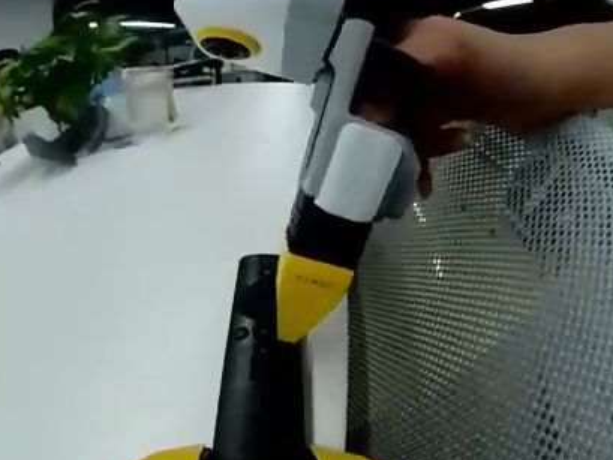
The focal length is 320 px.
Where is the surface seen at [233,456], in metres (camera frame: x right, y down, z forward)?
(-0.025, 0.081, 0.091)

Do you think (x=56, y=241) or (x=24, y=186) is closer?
(x=56, y=241)

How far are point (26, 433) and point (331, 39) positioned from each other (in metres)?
0.243

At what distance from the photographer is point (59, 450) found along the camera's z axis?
89 mm

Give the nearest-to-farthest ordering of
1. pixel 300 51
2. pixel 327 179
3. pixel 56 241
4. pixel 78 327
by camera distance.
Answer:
pixel 327 179 → pixel 300 51 → pixel 78 327 → pixel 56 241

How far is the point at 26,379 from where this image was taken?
117 mm

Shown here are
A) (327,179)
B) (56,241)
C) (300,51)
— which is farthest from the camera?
(56,241)

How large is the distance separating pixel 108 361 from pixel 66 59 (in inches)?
22.21

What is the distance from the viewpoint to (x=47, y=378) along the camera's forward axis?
0.122m

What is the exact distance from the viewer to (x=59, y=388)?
0.388ft

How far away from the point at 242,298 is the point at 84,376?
0.335 ft

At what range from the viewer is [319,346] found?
164 millimetres

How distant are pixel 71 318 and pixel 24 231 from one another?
19.7cm

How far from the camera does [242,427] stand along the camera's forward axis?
107 millimetres

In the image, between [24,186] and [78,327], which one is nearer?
[78,327]

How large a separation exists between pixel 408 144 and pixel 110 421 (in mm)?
176

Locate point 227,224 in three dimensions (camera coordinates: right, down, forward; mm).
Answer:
(-68, -6, 267)

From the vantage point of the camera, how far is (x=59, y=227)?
26.1cm

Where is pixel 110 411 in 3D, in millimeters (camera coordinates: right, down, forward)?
(-96, 87, 115)

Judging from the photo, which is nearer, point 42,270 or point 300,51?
point 300,51

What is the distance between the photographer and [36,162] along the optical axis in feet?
1.607

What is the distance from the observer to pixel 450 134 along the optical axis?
0.136m

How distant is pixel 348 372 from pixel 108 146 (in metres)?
0.587
